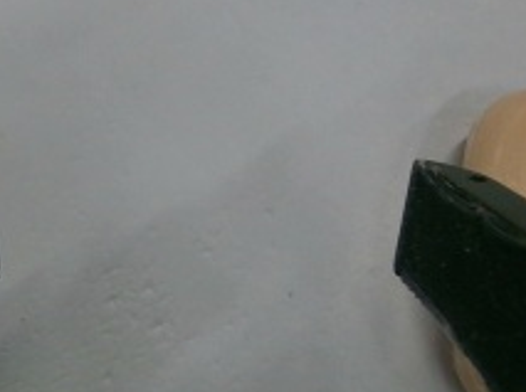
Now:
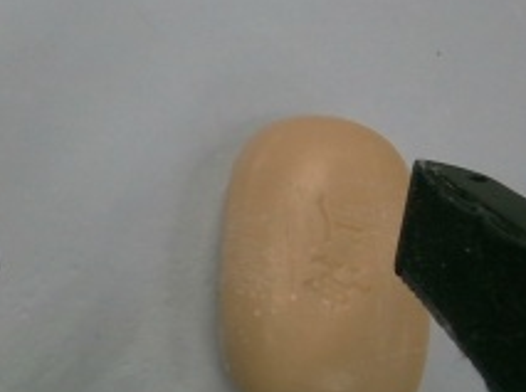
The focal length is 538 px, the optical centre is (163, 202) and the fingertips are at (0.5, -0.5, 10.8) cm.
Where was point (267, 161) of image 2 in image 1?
[515, 132]
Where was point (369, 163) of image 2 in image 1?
out of view
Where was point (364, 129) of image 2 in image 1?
out of view
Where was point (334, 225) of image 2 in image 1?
out of view
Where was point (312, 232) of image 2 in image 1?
out of view
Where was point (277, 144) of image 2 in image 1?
[524, 115]
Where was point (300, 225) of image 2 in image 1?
out of view
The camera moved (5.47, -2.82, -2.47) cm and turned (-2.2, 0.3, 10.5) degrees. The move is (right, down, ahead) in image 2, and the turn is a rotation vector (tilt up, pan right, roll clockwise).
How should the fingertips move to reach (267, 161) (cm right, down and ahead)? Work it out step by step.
In image 1: (515, 132)
Lens distortion: small
Corrected for the turn = (515, 132) rotated by (2.2, -0.3, -10.5) degrees = (493, 48)
Parallax in x = 493 - 267 = 226 px
Pixels from centre = 493 - 163 = 330 px
Depth = (focal length · move right - pixels from centre · move ahead) / parallax = (538 · 5.47 - 330 · (-2.47)) / 226 = (2942.86 - (-815.1)) / 226 = 3757.96 / 226 = 16.6 cm
Right of the camera = (x - centre x) · depth / focal length = (267 - 163) · 16.6 / 538 = 3.2 cm
Down from the camera = (y - centre y) · depth / focal length = (161 - 202) · 16.6 / 538 = -1.3 cm
Offset = (right, down, depth) - fingertips = (3.2, -1.3, 16.6) - (0.5, -0.5, 10.8) = (2.7, -0.8, 5.8) cm
Between the fingers? no
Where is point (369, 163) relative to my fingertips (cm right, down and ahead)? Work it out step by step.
In image 1: out of view, so can't triangulate
Depth ≈ 15.8 cm
Right of the camera = (x - centre x) · depth / focal length = (369 - 163) · 15.8 / 538 = 6.0 cm
Down from the camera = (y - centre y) · depth / focal length = (163 - 202) · 15.8 / 538 = -1.1 cm
Offset = (right, down, depth) - fingertips = (6.0, -1.1, 15.8) - (0.5, -0.5, 10.8) = (5.5, -0.6, 5.0) cm
Between the fingers? no
